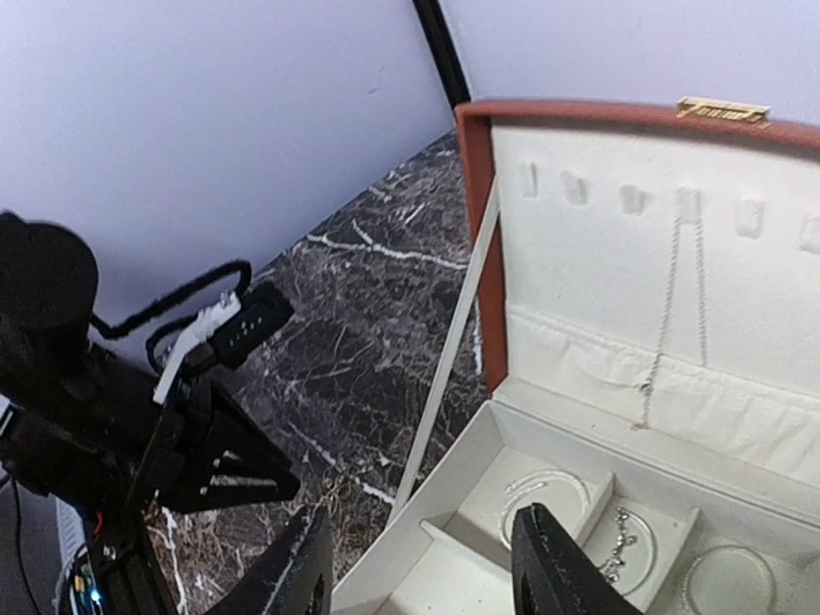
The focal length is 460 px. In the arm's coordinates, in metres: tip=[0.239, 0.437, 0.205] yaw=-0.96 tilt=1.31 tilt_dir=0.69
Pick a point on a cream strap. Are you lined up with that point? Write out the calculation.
Cream strap: pixel (491, 212)
Where the gripper would land, going straight down: below the picture
Error right in the picture: about 0.028 m
Error up in the picture: about 0.161 m
Picture right, in the arm's axes = (cos(yaw), sin(yaw)) = (cos(-0.96), sin(-0.96)) = (0.574, -0.819)
Picture up, in the arm's axes = (-sin(yaw), cos(yaw)) = (0.819, 0.574)
Move = error right * picture right + error up * picture up = 0.028 * (0.574, -0.819) + 0.161 * (0.819, 0.574) = (0.148, 0.069) m
Goal = tip + move = (0.239, 0.437) + (0.148, 0.069) = (0.387, 0.506) m
Length of the move = sqrt(0.148^2 + 0.069^2) = 0.163 m
Lined up (within 0.02 m)? 0.163 >= 0.02, so no
